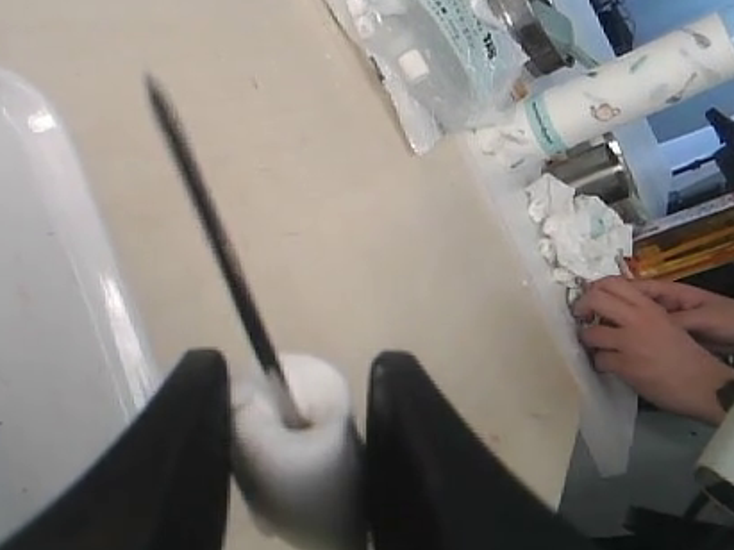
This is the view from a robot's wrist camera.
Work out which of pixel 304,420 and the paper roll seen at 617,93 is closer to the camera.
pixel 304,420
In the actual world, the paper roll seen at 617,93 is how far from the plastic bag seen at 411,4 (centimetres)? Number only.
23.5
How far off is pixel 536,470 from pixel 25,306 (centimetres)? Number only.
47.8
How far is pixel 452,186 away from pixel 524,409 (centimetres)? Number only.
20.3
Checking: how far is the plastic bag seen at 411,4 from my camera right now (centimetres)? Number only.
77.0
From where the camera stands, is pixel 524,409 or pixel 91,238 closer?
pixel 91,238
